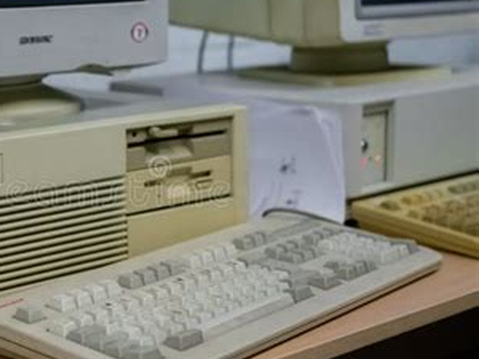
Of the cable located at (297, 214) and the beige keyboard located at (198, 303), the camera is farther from the cable.
